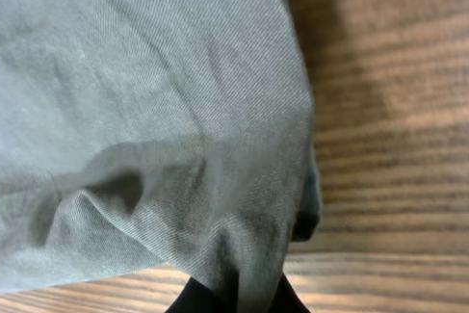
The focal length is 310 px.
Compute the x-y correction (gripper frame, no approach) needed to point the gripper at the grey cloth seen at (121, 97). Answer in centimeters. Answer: It's 4.1 centimeters left and 3.8 centimeters up.
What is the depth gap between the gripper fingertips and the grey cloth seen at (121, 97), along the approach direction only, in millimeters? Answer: 36 millimeters more.
